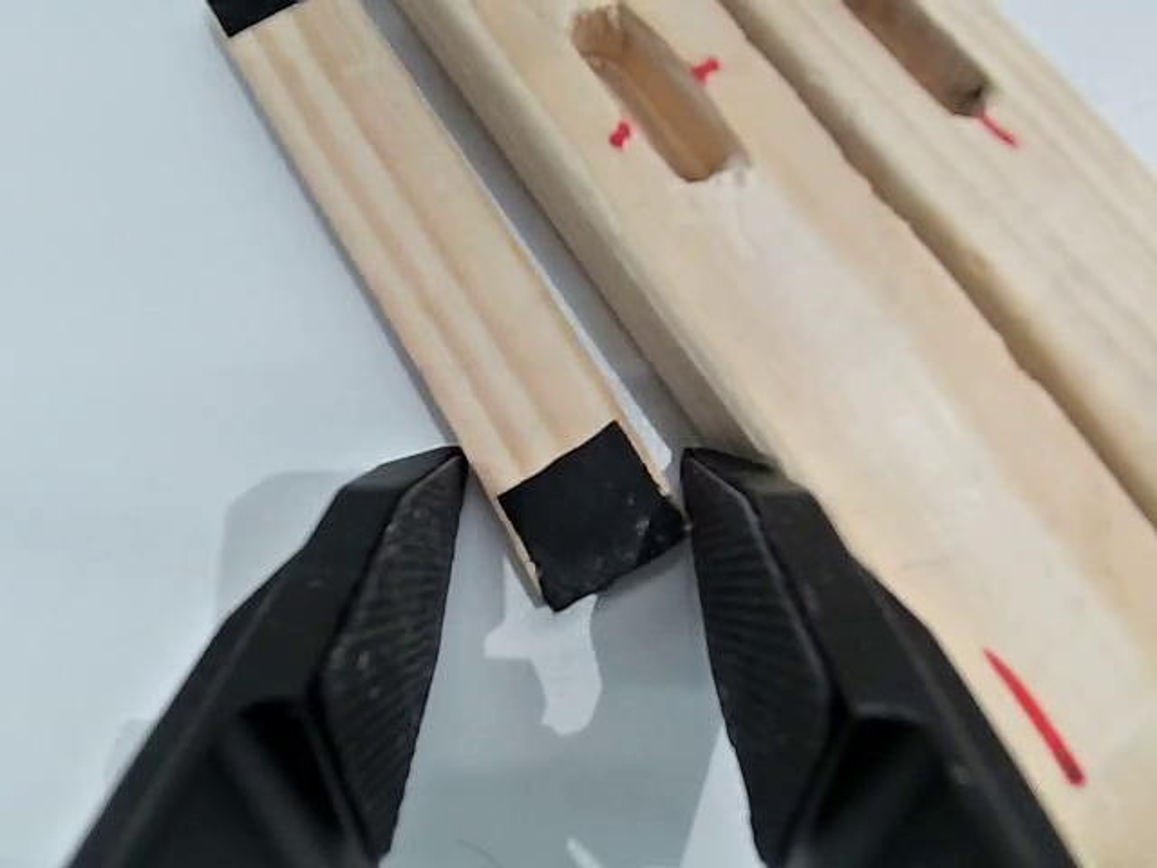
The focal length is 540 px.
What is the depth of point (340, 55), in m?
0.12
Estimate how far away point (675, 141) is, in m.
0.11
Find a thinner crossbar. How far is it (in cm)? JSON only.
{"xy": [434, 272], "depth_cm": 10.5}
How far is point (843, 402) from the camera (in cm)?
9.0
